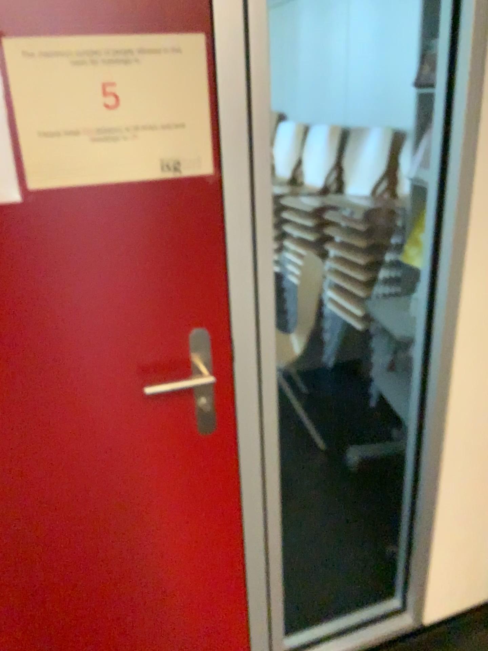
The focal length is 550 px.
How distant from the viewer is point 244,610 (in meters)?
1.33

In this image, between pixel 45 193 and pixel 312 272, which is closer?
pixel 45 193

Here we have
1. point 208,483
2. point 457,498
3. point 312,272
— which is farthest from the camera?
point 312,272

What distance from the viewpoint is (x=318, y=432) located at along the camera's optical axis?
2680 mm

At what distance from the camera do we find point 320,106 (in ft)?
8.65

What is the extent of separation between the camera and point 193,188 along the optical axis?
94cm

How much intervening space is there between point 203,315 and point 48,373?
0.29 m

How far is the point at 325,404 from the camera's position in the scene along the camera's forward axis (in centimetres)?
291

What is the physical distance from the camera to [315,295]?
3.13 meters

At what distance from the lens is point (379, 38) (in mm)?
3139

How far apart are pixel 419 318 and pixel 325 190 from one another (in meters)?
1.49

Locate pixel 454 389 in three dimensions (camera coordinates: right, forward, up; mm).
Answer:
(508, 1322, -169)

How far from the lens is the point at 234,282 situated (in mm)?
1023

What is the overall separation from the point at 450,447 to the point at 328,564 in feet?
2.61

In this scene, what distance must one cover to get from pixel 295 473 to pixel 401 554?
2.71ft

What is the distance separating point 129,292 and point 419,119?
1.79 meters

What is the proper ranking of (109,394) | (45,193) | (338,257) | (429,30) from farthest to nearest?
(338,257)
(429,30)
(109,394)
(45,193)

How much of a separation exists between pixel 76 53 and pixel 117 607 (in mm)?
1084

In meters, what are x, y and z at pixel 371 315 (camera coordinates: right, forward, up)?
(0.62, 2.67, 0.01)

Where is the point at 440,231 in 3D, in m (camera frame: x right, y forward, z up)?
(0.45, 1.27, 0.20)

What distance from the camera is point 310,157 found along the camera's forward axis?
3.49 m

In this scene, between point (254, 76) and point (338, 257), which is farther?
point (338, 257)

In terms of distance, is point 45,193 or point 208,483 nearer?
point 45,193
